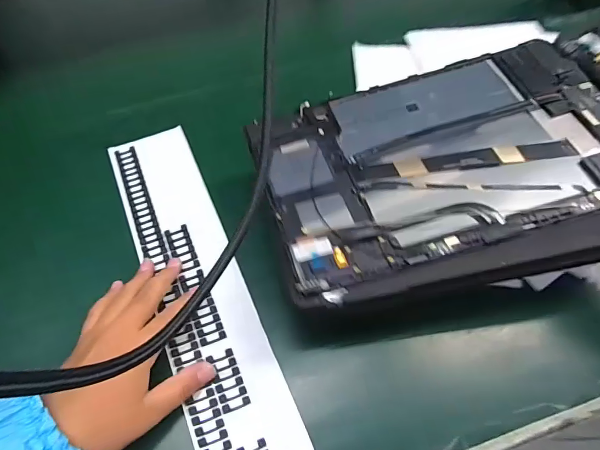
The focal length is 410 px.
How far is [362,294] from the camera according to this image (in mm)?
241

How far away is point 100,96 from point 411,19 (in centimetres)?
61.1

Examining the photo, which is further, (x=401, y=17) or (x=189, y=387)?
(x=401, y=17)

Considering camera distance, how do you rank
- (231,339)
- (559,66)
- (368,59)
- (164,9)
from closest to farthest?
(231,339) < (559,66) < (368,59) < (164,9)

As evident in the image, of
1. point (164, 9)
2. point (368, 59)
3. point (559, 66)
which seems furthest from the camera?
point (164, 9)

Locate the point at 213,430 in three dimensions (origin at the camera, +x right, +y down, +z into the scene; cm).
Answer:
(-5.7, 13.4, 25.2)

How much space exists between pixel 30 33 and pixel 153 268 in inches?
25.32

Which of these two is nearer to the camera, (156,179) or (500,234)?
(500,234)

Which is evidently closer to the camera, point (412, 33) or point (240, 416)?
point (240, 416)

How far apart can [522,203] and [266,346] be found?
0.188 m

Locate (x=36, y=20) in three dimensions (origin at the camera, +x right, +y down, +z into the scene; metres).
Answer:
(-0.458, -0.353, 0.699)

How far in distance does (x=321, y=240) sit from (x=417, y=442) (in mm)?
140

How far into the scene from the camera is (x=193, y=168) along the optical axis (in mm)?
364

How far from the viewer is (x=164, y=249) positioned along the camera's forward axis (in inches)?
12.64

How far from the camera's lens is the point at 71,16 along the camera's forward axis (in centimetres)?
73.1

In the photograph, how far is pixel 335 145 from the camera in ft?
0.981

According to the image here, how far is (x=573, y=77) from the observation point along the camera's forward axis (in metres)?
0.317

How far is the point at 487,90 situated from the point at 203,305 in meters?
0.264

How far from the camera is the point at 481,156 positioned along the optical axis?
286mm

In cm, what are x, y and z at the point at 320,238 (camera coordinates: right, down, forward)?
(1.2, 1.0, 25.7)

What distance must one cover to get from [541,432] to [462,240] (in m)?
0.134

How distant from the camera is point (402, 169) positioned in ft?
0.939

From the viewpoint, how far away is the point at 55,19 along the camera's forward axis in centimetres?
71.8
